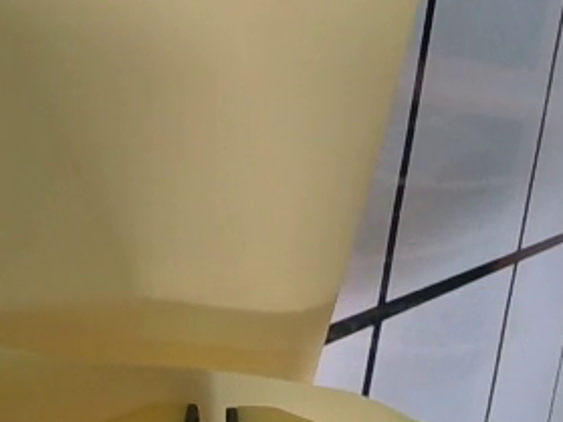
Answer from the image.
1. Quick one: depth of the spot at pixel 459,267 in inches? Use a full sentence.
The depth at the spot at pixel 459,267 is 8.2 inches.
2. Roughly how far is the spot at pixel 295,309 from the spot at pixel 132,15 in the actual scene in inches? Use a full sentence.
The direct distance between the spot at pixel 295,309 and the spot at pixel 132,15 works out to 2.5 inches.
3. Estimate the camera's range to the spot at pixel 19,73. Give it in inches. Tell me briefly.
The depth of the spot at pixel 19,73 is 3.0 inches.
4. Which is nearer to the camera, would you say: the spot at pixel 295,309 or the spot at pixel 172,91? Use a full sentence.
When the spot at pixel 295,309 and the spot at pixel 172,91 are compared by distance to the camera, the closer is the spot at pixel 172,91.
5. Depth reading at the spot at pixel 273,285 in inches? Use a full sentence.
The estimated depth of the spot at pixel 273,285 from the camera is 5.0 inches.
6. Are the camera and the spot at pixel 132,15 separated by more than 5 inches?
No.
